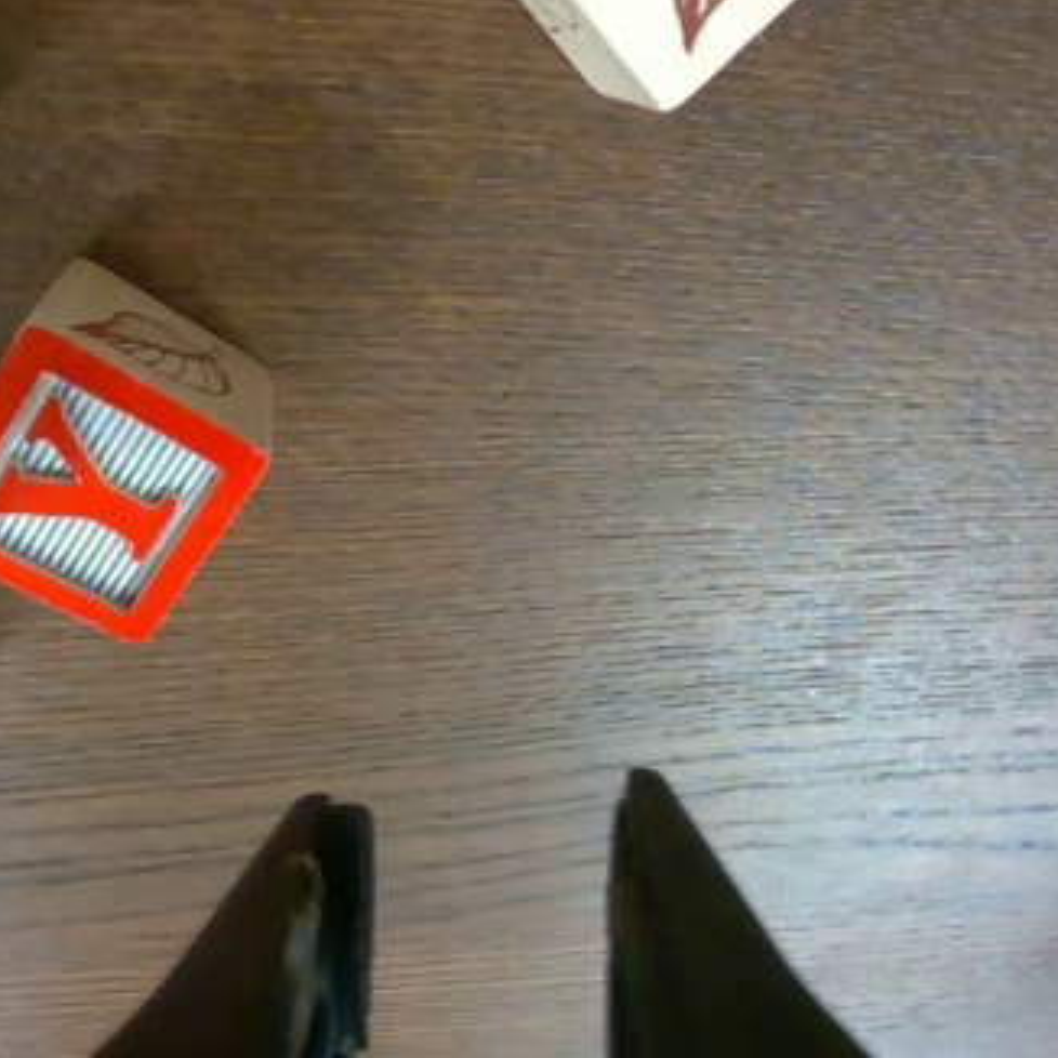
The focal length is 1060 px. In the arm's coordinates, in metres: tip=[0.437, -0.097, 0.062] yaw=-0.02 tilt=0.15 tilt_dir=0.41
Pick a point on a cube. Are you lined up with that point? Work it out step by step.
Cube: at (108, 459)
Going straight down, the gripper lands at: (381, 519)
Offset right in the picture: about -0.032 m
Offset up in the picture: about 0.024 m
Picture right, in the arm's axes = (cos(yaw), sin(yaw)) = (cos(-0.02), sin(-0.02)) = (1.000, -0.020)
Picture up, in the arm's axes = (-sin(yaw), cos(yaw)) = (0.020, 1.000)
Move = offset right * picture right + offset up * picture up = -0.032 * (1.000, -0.020) + 0.024 * (0.020, 1.000) = (-0.032, 0.025) m
Target = tip + move = (0.437, -0.097) + (-0.032, 0.025) = (0.405, -0.072) m
Length of the move = sqrt((-0.032)^2 + 0.025^2) = 0.041 m
Lined up (within 0.02 m)? 0.041 >= 0.02, so no
